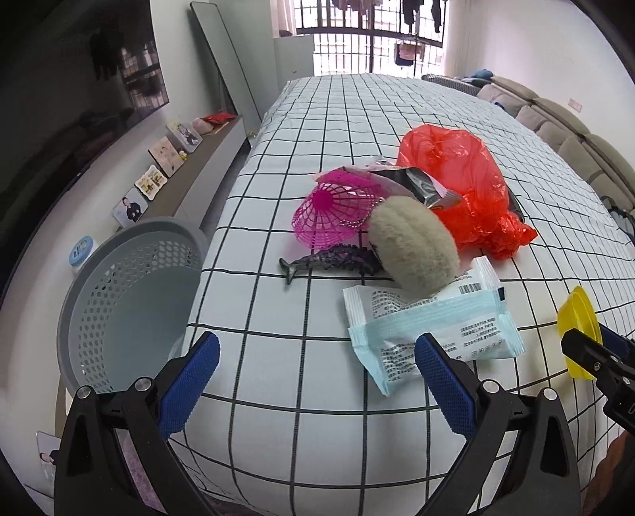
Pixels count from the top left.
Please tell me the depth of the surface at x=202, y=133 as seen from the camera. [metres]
Looks like 1.277 metres.
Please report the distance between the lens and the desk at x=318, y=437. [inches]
That's 4.4 inches.
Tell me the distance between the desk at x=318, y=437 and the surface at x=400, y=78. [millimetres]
It's about 1176 millimetres.
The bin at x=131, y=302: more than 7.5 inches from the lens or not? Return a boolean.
True
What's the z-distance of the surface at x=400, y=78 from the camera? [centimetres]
Roughly 77.4 centimetres from the viewpoint.
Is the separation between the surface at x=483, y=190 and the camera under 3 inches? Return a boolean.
False
